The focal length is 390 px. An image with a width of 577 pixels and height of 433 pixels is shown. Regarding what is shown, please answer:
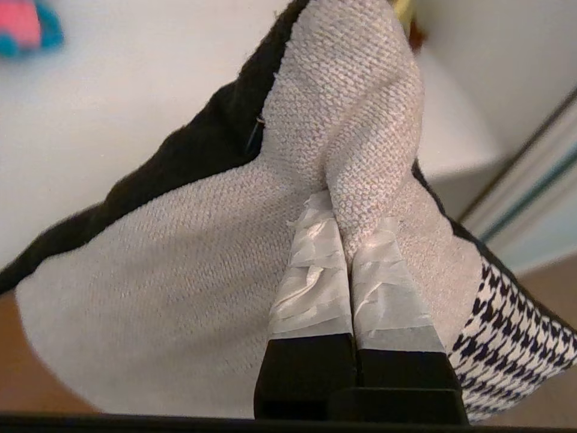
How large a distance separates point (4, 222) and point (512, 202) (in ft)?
2.509

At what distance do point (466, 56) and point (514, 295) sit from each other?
64.9cm

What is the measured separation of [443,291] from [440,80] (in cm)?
73.0

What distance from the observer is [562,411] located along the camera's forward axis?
1036mm

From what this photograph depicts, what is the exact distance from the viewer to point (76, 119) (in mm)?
598

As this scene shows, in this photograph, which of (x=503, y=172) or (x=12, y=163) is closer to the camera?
(x=12, y=163)

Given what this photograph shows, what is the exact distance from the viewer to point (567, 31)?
55.3 centimetres

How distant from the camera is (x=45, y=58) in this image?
61.6 cm

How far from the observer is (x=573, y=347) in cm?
27.5

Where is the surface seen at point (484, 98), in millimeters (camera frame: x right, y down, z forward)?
(363, -218, 720)

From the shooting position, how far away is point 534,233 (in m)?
0.735

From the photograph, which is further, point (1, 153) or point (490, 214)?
point (490, 214)

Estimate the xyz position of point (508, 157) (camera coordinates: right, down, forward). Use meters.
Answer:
(0.395, -0.106, 0.698)

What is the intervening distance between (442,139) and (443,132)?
21 mm

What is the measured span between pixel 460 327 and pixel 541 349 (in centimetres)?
9.6

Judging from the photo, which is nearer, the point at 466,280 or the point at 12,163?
the point at 466,280

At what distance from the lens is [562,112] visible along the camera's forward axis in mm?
580

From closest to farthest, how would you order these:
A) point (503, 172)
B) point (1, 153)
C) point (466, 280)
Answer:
point (466, 280) → point (1, 153) → point (503, 172)

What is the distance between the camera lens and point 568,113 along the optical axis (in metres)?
0.564

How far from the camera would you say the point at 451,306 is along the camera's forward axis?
0.205 m

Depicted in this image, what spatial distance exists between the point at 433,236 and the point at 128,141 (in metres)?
0.512

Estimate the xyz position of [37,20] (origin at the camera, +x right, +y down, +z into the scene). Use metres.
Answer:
(-0.350, -0.274, 0.560)

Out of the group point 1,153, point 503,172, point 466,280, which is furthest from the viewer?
point 503,172
